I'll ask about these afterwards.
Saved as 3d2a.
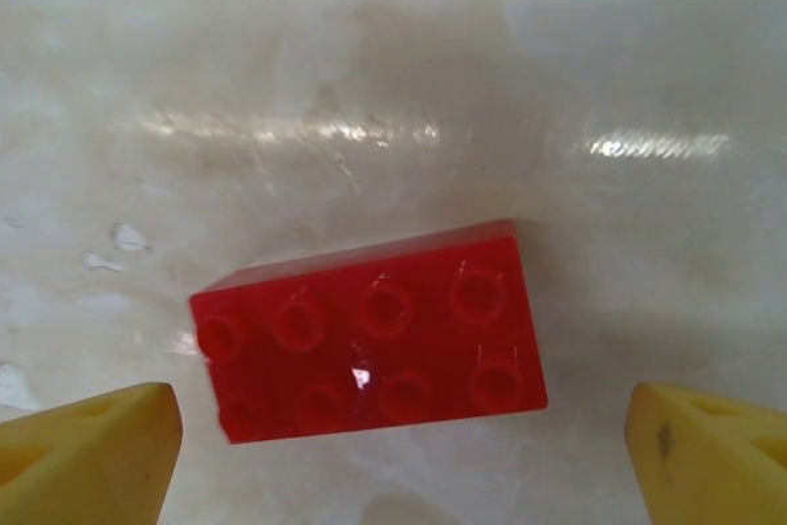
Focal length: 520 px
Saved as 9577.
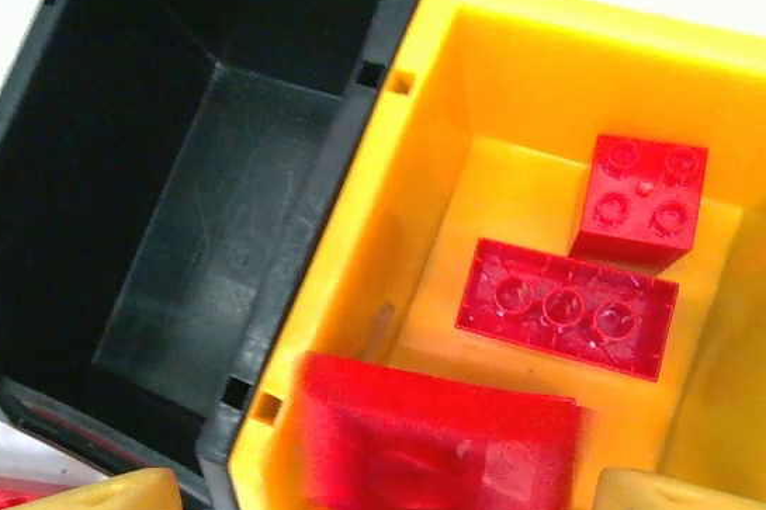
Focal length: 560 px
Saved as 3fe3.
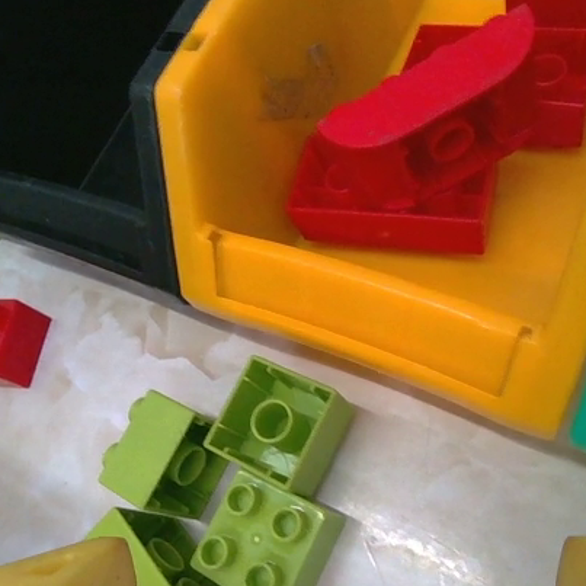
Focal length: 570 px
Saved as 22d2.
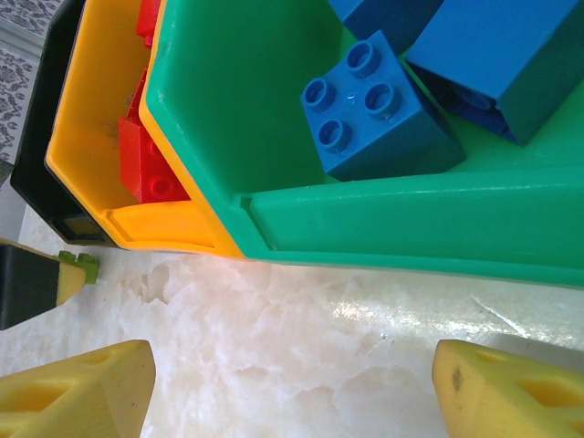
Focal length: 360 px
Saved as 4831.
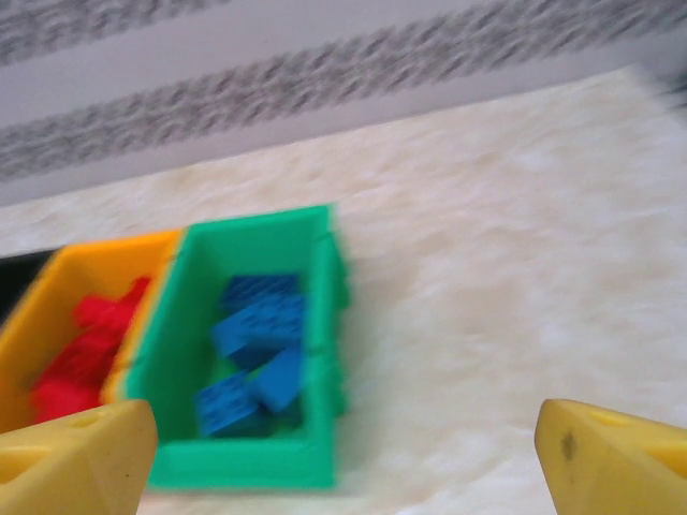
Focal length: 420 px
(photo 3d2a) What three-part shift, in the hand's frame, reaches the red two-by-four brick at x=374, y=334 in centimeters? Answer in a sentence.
Go 0.5 centimeters to the left, 1.5 centimeters up and 0.3 centimeters forward.

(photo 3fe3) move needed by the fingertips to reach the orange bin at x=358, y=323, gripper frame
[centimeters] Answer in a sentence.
That's 0.4 centimeters to the right, 1.1 centimeters up and 7.5 centimeters forward.

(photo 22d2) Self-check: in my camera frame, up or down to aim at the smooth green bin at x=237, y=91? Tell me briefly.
Up.

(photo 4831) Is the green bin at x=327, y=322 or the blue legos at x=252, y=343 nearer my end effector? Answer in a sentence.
That's the green bin.

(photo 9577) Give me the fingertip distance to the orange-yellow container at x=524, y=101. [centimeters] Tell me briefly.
approx 13.5 centimeters

